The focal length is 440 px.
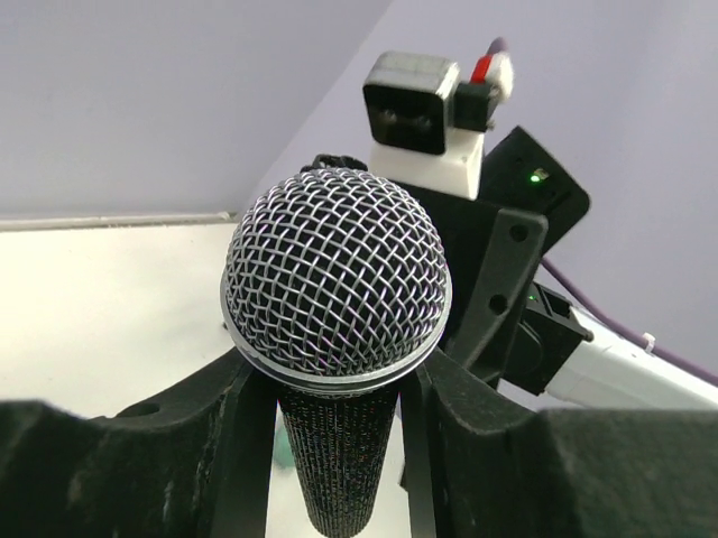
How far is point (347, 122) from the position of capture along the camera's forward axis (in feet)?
2.575

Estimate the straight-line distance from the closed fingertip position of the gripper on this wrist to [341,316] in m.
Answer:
0.063

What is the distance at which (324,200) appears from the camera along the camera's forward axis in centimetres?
9.1

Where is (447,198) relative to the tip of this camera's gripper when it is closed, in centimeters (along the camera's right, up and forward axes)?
(4.7, 5.4, 5.8)

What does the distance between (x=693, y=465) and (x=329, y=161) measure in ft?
1.710

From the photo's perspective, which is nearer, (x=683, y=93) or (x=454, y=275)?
(x=454, y=275)

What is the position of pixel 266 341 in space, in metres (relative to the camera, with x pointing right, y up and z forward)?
(-0.020, -0.014, 0.092)

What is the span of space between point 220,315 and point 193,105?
0.300 metres

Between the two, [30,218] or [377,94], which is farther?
[30,218]

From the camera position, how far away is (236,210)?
35.10 inches

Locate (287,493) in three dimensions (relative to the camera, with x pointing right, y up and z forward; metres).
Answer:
(-0.089, -0.263, 0.523)

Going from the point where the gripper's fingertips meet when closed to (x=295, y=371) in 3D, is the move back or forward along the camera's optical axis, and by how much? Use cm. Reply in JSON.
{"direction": "back", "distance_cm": 5.5}

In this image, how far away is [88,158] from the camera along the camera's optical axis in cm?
54.7

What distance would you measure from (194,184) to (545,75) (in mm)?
576

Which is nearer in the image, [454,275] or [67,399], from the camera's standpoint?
[454,275]

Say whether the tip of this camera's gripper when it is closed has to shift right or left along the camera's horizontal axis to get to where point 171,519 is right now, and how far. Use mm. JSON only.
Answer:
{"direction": "left", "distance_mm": 20}

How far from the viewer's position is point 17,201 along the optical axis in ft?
1.719

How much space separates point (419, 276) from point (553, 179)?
19.6 cm

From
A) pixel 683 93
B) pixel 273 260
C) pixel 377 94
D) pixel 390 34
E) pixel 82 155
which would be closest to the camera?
pixel 273 260

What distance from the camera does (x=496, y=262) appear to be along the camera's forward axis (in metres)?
0.189

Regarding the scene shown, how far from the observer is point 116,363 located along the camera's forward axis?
49.2 centimetres

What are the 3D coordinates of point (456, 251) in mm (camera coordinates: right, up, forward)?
(45, 11, 210)

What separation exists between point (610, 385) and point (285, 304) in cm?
28.5

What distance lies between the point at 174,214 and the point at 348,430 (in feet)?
2.340

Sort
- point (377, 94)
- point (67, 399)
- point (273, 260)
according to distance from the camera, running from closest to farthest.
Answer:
point (273, 260), point (377, 94), point (67, 399)

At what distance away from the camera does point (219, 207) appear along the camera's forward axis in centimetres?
84.3

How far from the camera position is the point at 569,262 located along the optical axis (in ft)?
2.186
